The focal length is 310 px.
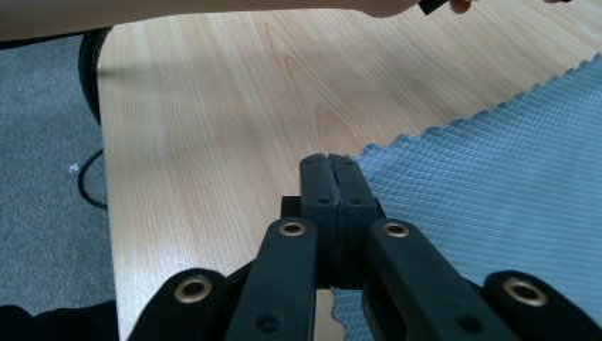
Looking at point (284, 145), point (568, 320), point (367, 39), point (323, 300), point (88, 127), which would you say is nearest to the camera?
point (568, 320)

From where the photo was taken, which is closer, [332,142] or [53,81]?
[332,142]

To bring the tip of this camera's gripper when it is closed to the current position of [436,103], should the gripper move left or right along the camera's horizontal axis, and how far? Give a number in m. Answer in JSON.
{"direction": "right", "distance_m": 0.091}

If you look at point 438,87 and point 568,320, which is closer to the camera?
point 568,320

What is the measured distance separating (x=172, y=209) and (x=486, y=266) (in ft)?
0.541

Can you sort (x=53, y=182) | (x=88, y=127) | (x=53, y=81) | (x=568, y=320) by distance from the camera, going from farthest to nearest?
(x=53, y=81) → (x=88, y=127) → (x=53, y=182) → (x=568, y=320)

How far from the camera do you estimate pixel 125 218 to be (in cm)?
16.2

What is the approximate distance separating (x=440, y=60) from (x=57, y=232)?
3.065 ft

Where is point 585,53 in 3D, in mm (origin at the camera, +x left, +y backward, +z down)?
(-251, -270, -103)

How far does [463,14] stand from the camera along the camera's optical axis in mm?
294

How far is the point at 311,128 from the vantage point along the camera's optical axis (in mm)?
204

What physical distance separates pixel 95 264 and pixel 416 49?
830 mm

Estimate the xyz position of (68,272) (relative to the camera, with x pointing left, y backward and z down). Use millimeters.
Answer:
(549, -726, 242)

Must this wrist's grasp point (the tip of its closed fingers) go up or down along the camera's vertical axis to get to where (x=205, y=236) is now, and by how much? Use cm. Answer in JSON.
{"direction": "down", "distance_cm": 2.8}

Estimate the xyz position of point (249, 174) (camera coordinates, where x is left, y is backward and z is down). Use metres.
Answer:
(0.030, -0.182, 0.002)

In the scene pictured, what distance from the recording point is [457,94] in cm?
23.2

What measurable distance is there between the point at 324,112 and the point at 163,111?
0.353ft

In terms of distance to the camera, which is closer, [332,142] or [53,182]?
[332,142]

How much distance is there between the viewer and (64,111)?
0.992m

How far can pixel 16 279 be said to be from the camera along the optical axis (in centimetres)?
71.2

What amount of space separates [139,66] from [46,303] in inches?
29.38

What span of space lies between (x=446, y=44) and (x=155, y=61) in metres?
0.240

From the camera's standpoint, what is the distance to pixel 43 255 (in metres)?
0.744

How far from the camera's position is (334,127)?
206mm

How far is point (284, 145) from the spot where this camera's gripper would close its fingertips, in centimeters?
8.8

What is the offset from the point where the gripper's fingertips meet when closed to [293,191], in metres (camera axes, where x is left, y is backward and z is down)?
(0.013, -0.064, 0.005)

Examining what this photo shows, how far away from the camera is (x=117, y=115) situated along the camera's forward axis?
0.200 metres
